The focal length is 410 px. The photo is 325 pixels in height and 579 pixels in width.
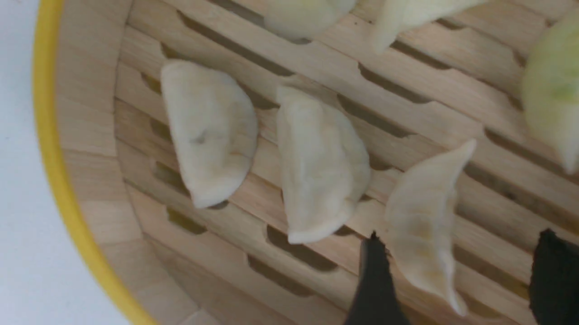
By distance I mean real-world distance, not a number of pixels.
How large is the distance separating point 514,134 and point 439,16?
49 millimetres

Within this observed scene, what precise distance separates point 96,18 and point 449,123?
13.8 cm

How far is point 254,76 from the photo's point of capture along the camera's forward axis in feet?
0.538

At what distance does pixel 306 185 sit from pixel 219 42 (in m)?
0.069

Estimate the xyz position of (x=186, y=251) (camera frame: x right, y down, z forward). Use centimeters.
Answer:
(-4.7, 3.4, 17.1)

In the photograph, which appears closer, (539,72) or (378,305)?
(378,305)

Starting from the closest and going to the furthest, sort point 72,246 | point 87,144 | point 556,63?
point 556,63 → point 87,144 → point 72,246

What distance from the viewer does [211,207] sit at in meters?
0.171

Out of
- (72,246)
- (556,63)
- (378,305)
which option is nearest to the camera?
(378,305)

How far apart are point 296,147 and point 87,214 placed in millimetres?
85

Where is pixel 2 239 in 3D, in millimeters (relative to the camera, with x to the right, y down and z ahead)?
(-158, 37, 220)

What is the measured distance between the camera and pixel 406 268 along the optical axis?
156mm

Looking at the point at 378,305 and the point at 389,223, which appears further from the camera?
the point at 389,223

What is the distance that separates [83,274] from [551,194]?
21.4cm

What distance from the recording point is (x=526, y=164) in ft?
0.480

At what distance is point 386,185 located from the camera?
0.519 feet

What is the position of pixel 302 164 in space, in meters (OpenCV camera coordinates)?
(0.002, -0.002, 0.158)

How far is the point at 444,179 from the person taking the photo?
149 mm

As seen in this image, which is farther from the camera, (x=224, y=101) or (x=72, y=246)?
(x=72, y=246)

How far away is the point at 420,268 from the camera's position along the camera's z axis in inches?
6.09

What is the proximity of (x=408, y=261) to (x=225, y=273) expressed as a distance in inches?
2.87

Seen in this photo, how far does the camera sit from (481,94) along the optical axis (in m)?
0.149

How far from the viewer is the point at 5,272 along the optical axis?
0.219m
